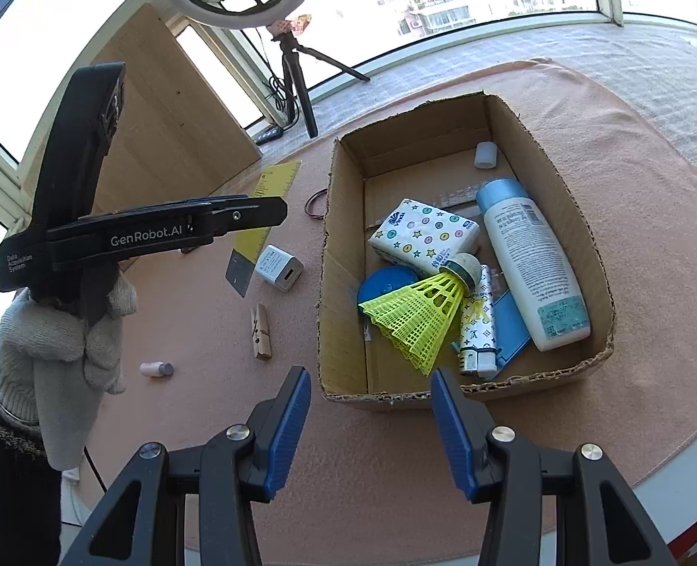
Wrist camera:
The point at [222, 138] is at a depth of 49.0 centimetres.
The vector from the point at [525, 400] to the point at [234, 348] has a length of 28.0 centimetres.
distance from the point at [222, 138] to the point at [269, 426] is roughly 55.3 centimetres
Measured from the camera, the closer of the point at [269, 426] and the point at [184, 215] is the point at [269, 426].
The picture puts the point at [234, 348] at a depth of 31.3 centimetres.
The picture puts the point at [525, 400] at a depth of 16.5 centimetres.
